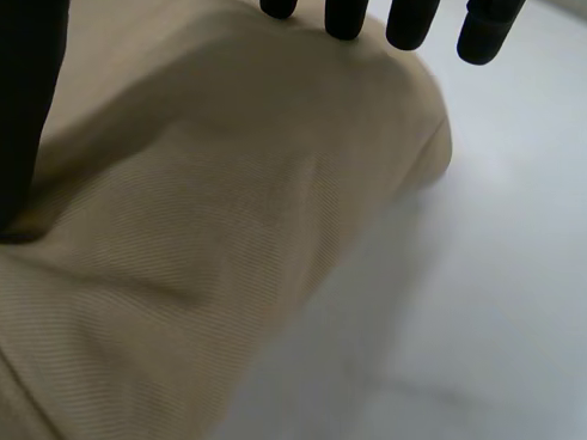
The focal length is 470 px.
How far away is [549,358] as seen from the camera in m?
0.183

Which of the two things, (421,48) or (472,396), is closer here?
(472,396)

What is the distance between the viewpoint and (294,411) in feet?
0.470

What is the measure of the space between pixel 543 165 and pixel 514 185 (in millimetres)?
36

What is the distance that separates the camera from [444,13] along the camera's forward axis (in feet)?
1.342

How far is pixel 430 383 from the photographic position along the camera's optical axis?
162 millimetres

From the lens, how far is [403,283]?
0.617 ft

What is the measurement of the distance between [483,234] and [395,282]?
60mm

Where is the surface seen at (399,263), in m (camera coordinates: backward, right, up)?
(-0.195, 0.043, -0.018)

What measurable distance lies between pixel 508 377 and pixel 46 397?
15.4 cm

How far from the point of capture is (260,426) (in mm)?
137

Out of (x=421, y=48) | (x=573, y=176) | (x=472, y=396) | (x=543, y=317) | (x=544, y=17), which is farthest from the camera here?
(x=544, y=17)

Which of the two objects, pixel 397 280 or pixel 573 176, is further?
pixel 573 176

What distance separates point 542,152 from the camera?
11.26 inches

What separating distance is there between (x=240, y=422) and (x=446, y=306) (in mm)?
93

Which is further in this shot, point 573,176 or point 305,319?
point 573,176

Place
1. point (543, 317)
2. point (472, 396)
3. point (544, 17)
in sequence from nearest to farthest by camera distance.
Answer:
point (472, 396) → point (543, 317) → point (544, 17)

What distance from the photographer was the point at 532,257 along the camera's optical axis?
0.219 meters

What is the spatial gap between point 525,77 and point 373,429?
0.310 metres

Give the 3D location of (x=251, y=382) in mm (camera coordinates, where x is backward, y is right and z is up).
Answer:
(-146, -13, -50)

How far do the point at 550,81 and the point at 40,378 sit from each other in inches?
15.65

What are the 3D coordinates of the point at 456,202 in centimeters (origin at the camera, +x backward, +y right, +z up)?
(-23.1, 7.7, 0.8)

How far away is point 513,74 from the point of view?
35.6 cm
